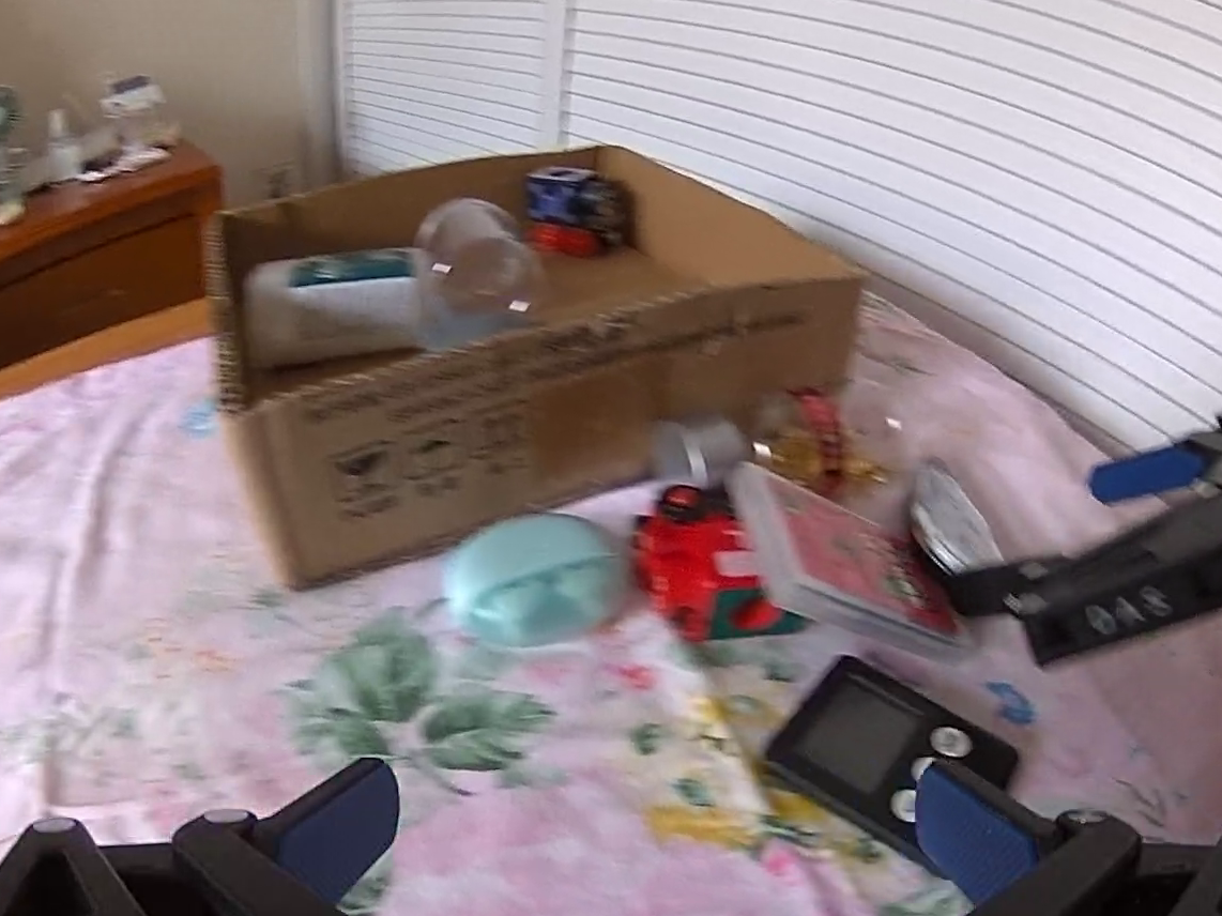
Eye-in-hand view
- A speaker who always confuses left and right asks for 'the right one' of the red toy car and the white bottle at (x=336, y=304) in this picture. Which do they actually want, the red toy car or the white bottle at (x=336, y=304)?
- The white bottle
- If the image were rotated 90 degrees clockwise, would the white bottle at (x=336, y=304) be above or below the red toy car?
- Above
